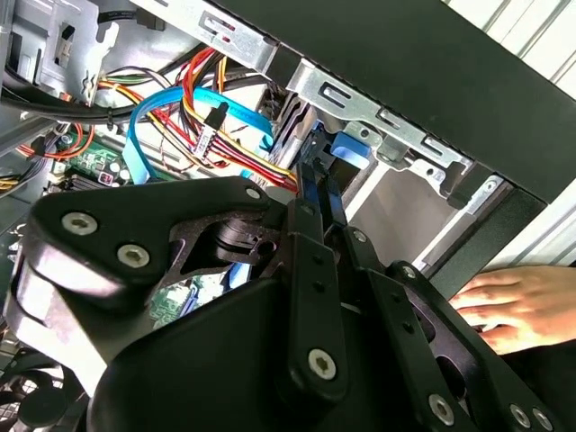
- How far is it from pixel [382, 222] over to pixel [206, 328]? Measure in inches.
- About 8 inches.
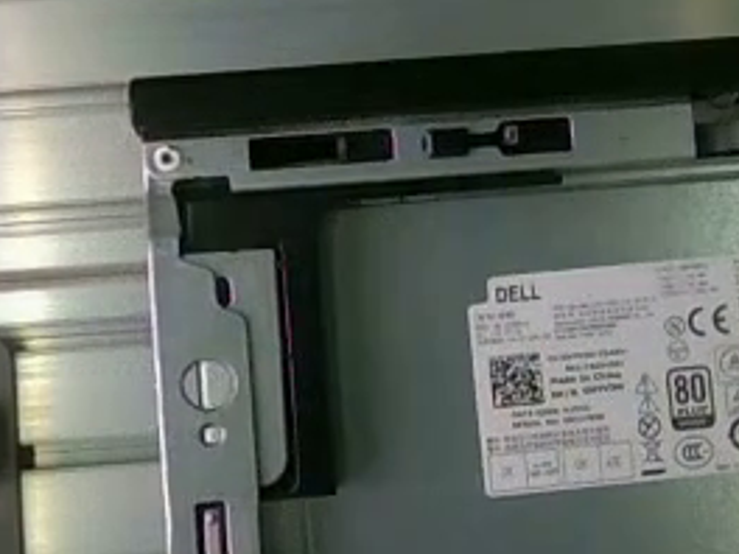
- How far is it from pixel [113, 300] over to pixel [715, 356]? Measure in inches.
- About 8 inches.
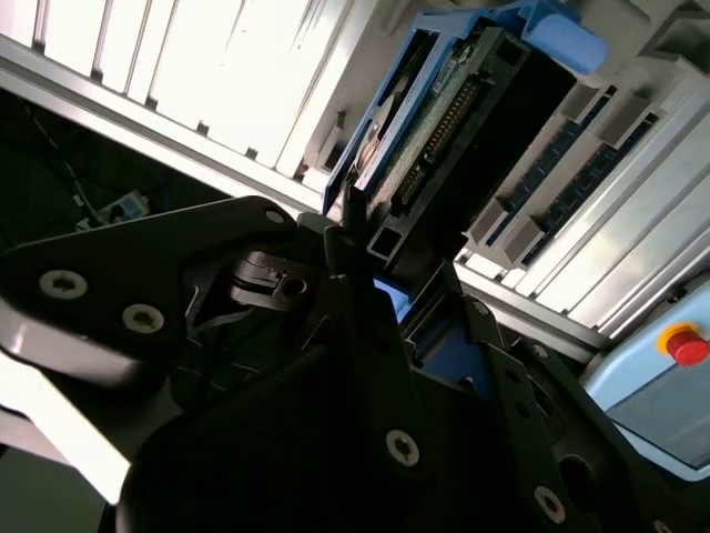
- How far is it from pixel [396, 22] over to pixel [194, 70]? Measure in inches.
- About 6 inches.
